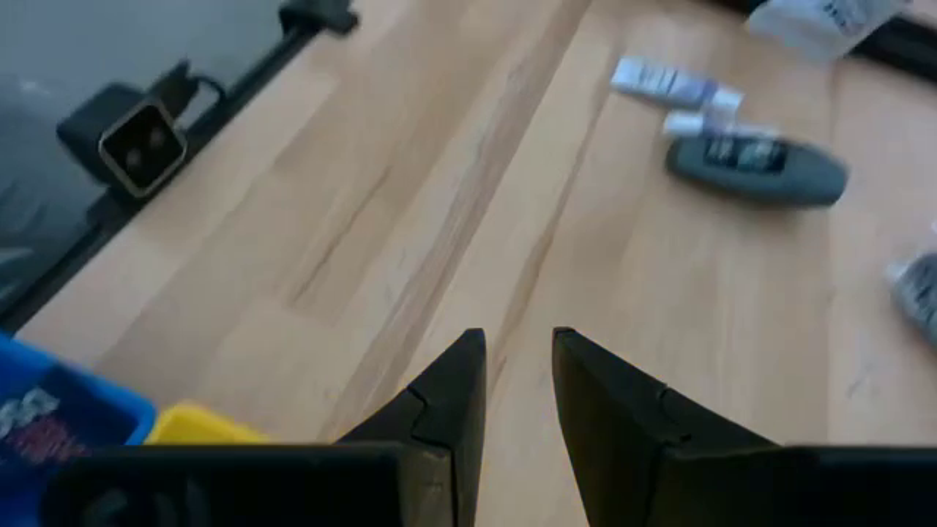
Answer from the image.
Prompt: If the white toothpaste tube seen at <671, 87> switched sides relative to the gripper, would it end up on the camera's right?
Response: No.

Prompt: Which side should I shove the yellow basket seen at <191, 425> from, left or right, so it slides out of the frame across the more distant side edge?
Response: Left.

